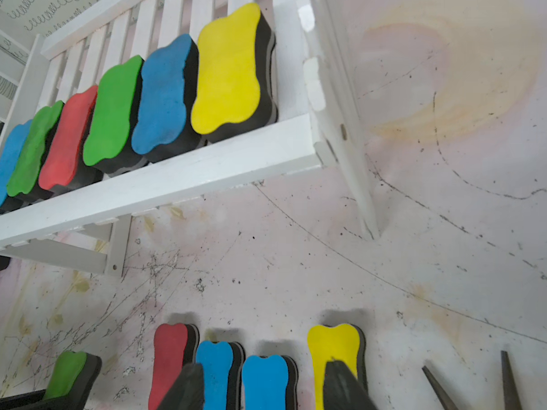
Operator: Which way must you shift to be aligned with the red eraser seen at (x=58, y=171): left or right? Reply in plain English.
Robot: I'm going with left.
Operator: Which way should the end effector shift to line up with the yellow-topped shelf eraser seen at (x=235, y=107), left or right? Reply in plain English.
Robot: Left.
Operator: The red eraser seen at (x=58, y=171) relative to the end effector axis, up/down, as seen from the wrist camera? Reply in plain English.
Robot: Roughly 0.8 in up.
Operator: Vertical misalignment, gripper frame, to the yellow-topped shelf eraser seen at (x=235, y=107): how much and which way? Reply in plain English.
Robot: That's 2.5 in up, gripper frame.
Operator: What's the along-axis gap between the gripper tips and the red eraser seen at (x=58, y=171)? Reply in plain English.
Robot: Around 4.6 in to go.
Operator: Advance the TCP 7 in along its approach direction: would it remain short of the yellow-topped shelf eraser seen at (x=235, y=107)?
Robot: nope
